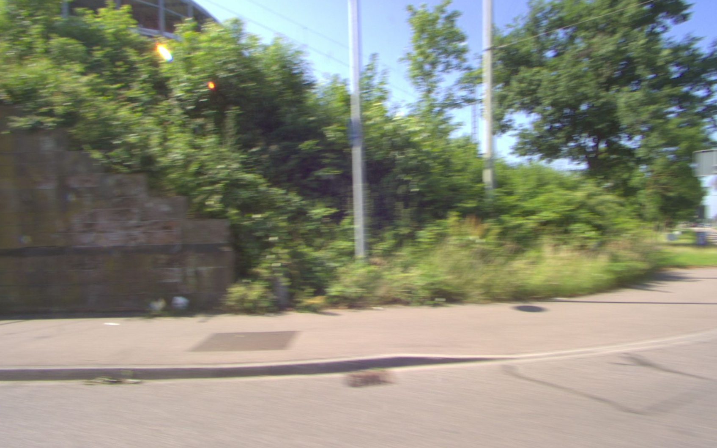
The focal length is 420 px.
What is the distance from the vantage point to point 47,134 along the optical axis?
7.98m

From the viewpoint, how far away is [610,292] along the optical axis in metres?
9.37

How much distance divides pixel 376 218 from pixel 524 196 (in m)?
5.95

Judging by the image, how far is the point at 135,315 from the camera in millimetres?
7753

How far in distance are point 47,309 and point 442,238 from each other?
8068mm

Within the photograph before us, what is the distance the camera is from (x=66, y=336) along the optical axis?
6368 mm

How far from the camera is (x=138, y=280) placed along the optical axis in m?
7.77

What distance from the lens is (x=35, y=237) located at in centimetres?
800

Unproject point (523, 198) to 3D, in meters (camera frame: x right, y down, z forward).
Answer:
(5.32, -0.79, 13.29)

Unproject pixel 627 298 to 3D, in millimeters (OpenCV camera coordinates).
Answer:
(5801, 1534, 8775)

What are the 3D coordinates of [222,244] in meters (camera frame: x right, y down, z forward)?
(-2.53, 0.36, 7.77)

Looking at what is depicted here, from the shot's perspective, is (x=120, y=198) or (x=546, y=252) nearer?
(x=120, y=198)

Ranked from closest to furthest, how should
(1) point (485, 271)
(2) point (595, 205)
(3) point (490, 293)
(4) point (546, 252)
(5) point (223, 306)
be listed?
(5) point (223, 306) < (3) point (490, 293) < (1) point (485, 271) < (4) point (546, 252) < (2) point (595, 205)

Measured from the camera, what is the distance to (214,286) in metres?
7.69

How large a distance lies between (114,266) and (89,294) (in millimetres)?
687

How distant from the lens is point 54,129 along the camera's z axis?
7.83 m

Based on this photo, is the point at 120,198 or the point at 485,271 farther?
the point at 485,271

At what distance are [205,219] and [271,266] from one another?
160 cm

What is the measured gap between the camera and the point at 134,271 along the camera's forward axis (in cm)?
779

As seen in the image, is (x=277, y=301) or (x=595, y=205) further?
(x=595, y=205)

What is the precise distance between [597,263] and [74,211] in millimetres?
11347

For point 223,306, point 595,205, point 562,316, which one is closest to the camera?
point 562,316

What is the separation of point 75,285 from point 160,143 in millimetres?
3037
